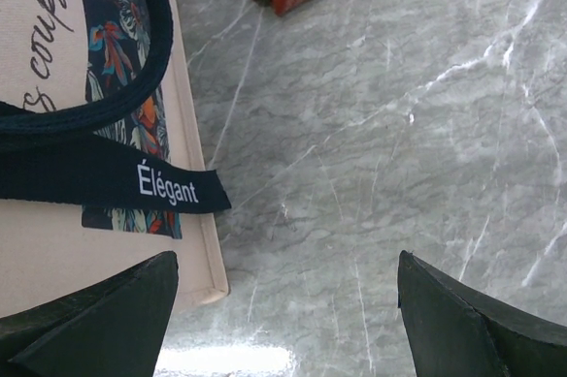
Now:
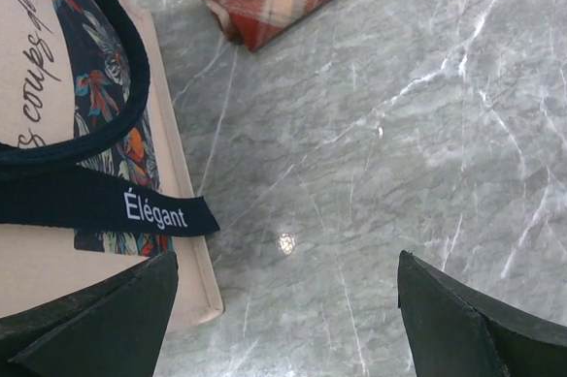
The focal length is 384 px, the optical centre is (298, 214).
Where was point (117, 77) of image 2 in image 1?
[132, 30]
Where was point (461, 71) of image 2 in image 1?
[505, 61]
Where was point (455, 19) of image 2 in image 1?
[506, 2]
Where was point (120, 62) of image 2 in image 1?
[136, 13]
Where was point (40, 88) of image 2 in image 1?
[50, 39]
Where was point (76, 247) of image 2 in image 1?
[83, 225]
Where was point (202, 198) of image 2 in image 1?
[214, 172]
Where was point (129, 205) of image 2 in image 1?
[142, 179]
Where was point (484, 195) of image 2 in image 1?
[515, 198]
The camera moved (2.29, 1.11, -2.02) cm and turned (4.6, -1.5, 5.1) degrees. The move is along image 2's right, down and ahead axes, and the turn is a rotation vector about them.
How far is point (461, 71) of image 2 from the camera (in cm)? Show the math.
Match in image 1: (505, 61)
Lens distortion: small
With the camera's turn undone = (505, 61) rotated by (-4.6, 1.5, -5.1) degrees = (499, 76)
Disparity in x = 499 - 461 = 38 px
Pixels from centre = 499 - 298 = 201 px
Depth = (focal length × move right - pixels from centre × move ahead) / disparity = (384 × 2.29 - 201 × (-2.02)) / 38 = (879.36 - (-406.02)) / 38 = 1285.38 / 38 = 33.8 cm
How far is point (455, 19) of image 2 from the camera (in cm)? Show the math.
Match in image 1: (506, 2)
Lens distortion: small
With the camera's turn undone = (506, 2) rotated by (-4.6, 1.5, -5.1) degrees = (492, 21)
Disparity in x = 492 - 455 = 37 px
Pixels from centre = 492 - 298 = 194 px
Depth = (focal length × move right - pixels from centre × move ahead) / disparity = (384 × 2.29 - 194 × (-2.02)) / 37 = (879.36 - (-391.88)) / 37 = 1271.24 / 37 = 34.4 cm
